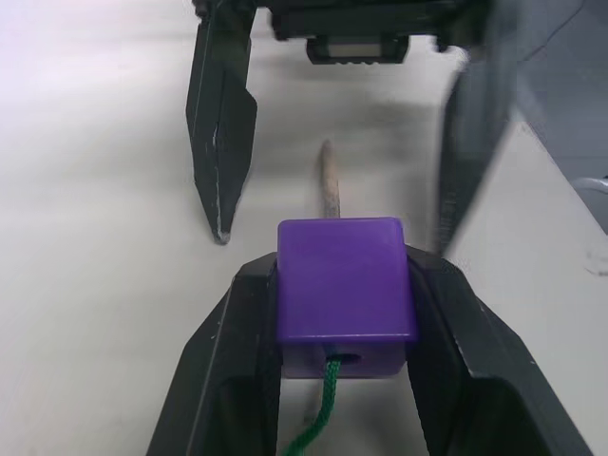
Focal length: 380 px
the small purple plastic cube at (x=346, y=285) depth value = 7.8 centimeters
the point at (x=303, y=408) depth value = 8.6 centimeters
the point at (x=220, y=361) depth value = 6.1 centimeters
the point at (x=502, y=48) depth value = 9.4 centimeters
